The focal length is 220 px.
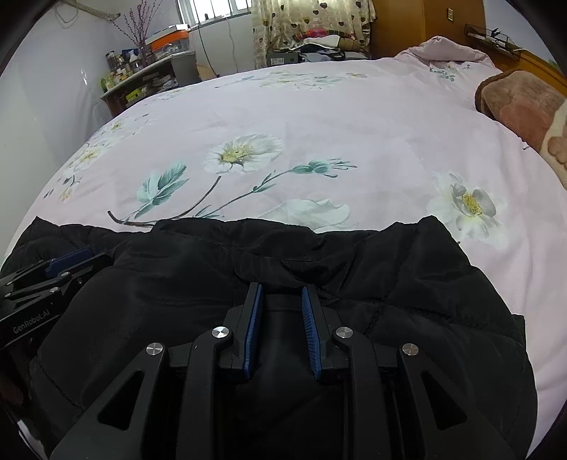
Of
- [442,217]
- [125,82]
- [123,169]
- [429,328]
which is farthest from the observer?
[125,82]

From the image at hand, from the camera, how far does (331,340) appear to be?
75 mm

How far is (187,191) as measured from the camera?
9.03 inches

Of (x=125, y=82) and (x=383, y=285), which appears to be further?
(x=125, y=82)

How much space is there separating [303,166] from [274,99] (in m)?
0.264

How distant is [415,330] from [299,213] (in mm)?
129

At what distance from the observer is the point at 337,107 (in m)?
0.316

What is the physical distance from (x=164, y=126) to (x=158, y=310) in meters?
0.454

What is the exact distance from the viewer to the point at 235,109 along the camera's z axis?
374 millimetres

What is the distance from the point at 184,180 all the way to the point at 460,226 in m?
0.303

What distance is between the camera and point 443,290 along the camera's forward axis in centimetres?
9.9

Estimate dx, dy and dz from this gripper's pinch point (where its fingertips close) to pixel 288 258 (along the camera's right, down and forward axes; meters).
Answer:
(0.003, -0.023, 0.005)

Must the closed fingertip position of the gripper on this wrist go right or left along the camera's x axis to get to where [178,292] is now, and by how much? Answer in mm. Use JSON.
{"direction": "left", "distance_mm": 62}

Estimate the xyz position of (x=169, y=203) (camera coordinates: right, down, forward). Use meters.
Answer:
(-0.127, -0.039, 0.223)

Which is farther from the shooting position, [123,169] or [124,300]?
[123,169]

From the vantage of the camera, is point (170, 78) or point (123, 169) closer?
point (123, 169)

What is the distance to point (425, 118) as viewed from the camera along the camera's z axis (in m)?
0.271

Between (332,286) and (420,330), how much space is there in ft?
0.195

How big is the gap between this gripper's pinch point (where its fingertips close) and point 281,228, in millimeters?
45

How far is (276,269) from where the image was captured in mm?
127

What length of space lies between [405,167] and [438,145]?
3.76 inches

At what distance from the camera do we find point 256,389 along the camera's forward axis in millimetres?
75

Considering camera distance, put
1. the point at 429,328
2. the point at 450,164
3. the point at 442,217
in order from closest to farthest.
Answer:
the point at 429,328, the point at 442,217, the point at 450,164

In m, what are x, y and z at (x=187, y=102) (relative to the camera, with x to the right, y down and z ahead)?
(-0.280, -0.400, 0.510)

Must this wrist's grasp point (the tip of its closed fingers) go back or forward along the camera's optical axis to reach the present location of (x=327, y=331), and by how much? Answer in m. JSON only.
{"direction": "back", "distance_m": 0.049}

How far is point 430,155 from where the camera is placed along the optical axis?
0.673ft

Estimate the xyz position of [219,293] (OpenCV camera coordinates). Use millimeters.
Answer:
(-37, 34, 123)
